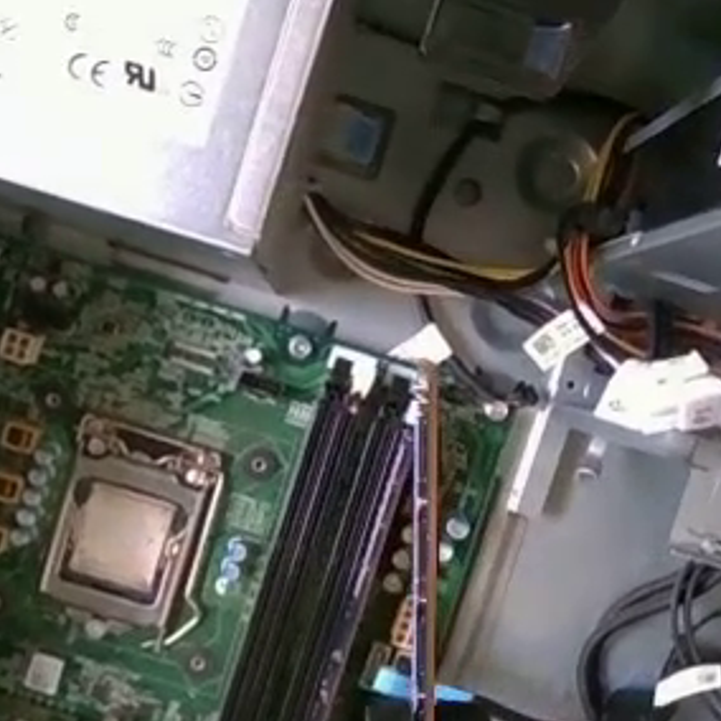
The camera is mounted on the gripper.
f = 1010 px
**Question:** What is the camera-frame offset (left/right, up/down, forward/back) of the motherboard at 82,592 relative to the processor socket at 128,547? [metres]
**Answer:** 0.016 m to the left, 0.016 m down, 0.000 m forward.

**Question:** Is the processor socket too wide to fit between the fingers when they open to 0.1 m?
**Answer:** No.

